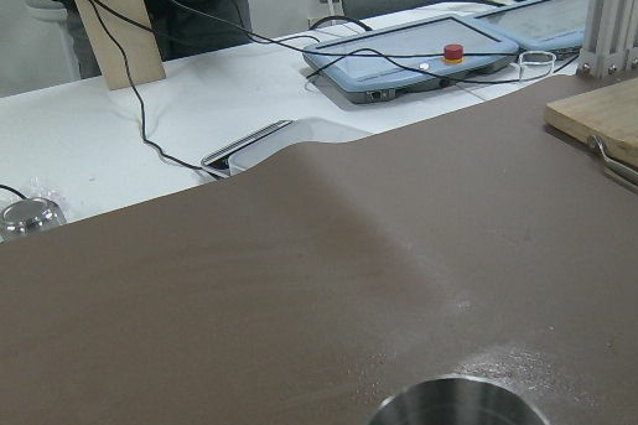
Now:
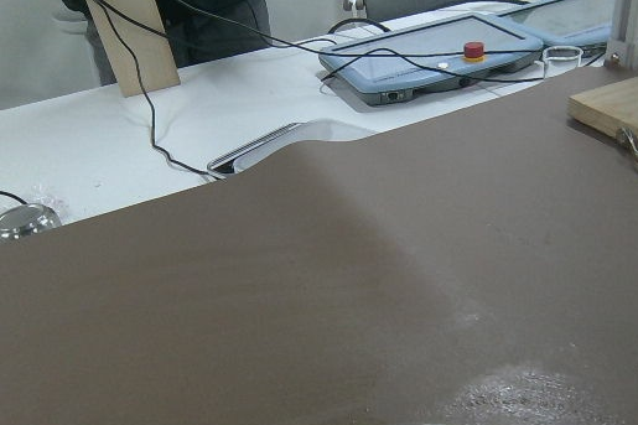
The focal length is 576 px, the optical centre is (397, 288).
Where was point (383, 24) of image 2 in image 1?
[363, 22]
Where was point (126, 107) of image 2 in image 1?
[114, 100]
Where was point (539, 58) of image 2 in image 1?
[514, 61]
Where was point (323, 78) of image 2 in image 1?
[308, 76]
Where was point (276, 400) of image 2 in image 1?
[297, 377]
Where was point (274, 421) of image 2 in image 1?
[297, 394]
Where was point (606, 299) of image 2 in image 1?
[579, 288]
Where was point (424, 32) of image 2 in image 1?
[404, 32]
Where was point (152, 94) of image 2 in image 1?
[140, 89]
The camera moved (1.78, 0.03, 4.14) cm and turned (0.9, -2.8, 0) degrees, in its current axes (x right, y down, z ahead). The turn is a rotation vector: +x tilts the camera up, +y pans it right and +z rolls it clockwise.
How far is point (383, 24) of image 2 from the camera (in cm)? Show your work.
Same point in image 1: (363, 22)
Lens distortion: small
Corrected for the turn = (363, 22) rotated by (-0.9, 2.8, 0) degrees = (391, 33)
Shift in y = 33 - 24 = 9 px, too small to triangulate
Depth by eye ≈ 109.0 cm
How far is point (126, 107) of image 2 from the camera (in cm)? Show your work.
Same point in image 1: (114, 100)
Lens distortion: small
Corrected for the turn = (114, 100) rotated by (-0.9, 2.8, 0) degrees = (149, 114)
Shift in x = 149 - 126 = 23 px
Pixels from centre = 149 - 397 = -248 px
Depth = (focal length × move right - pixels from centre × move ahead) / shift = (576 × 1.78 - (-248) × 4.14) / 23 = (1025.28 - (-1026.72)) / 23 = 2052 / 23 = 89.2 cm
